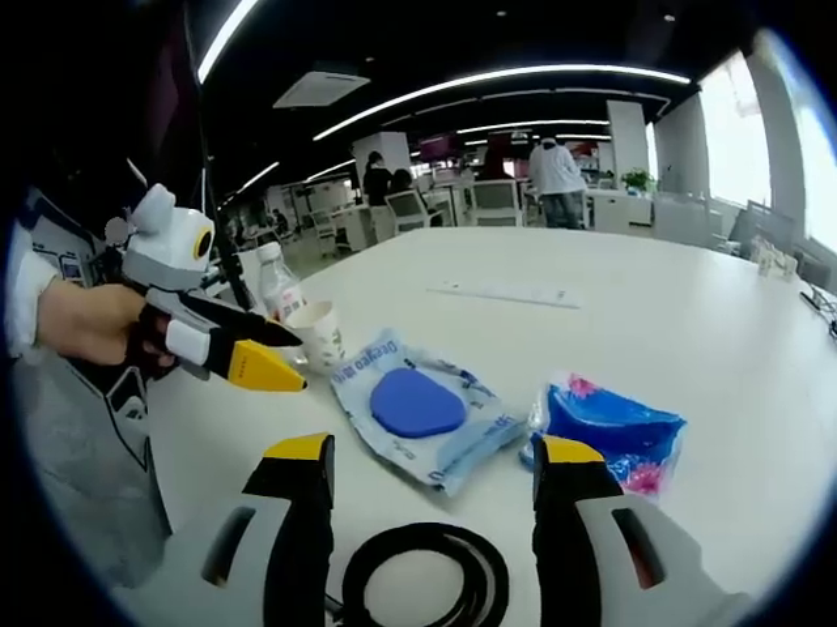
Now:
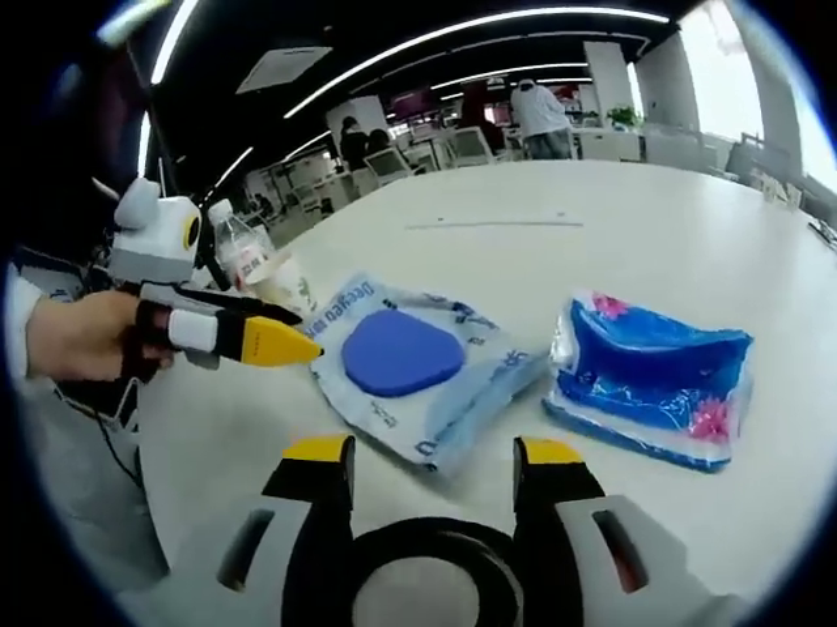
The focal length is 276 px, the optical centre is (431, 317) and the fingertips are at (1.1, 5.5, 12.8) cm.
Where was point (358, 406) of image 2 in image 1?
[384, 442]
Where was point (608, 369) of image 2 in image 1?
[572, 435]
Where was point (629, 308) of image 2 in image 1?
[597, 390]
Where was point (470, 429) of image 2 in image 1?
[468, 466]
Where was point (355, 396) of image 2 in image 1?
[380, 434]
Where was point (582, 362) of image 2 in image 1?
[551, 429]
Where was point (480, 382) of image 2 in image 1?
[477, 435]
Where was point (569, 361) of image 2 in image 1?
[541, 427]
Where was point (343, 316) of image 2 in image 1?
[369, 367]
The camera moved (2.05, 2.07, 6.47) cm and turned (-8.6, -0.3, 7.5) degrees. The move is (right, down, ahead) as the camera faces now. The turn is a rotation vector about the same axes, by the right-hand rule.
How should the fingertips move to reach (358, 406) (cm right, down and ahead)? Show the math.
Match in image 1: (384, 442)
Lens distortion: small
With the camera's turn undone = (384, 442) rotated by (8.6, 0.3, -7.5) degrees = (401, 400)
Disparity in x = 401 − 358 = 43 px
Pixels from centre = 401 − 431 = -30 px
Depth = (focal length × move right − pixels from centre × move ahead) ÷ disparity = (276 × 2.05 − (-30) × 6.47) ÷ 43 = (565.8 − (-194.1)) ÷ 43 = 759.9 ÷ 43 = 17.7 cm
Right of the camera ≈ -4.9 cm
Down from the camera ≈ 6.1 cm
Offset = (right, down, depth) − fingertips = (-4.9, 6.1, 17.7) − (1.1, 5.5, 12.8) = (-6.0, 0.6, 4.9) cm
Would closing now pinch that exact spot? no
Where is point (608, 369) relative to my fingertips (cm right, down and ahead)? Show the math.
Match in image 1: (572, 435)
Lens distortion: too large to triangulate
Estimated depth ≈ 13.6 cm
Right of the camera ≈ 10.4 cm
Down from the camera ≈ 3.0 cm
Offset = (right, down, depth) − fingertips = (10.4, 3.0, 13.6) − (1.1, 5.5, 12.8) = (9.3, -2.5, 0.8) cm
Would closing now pinch that exact spot? no
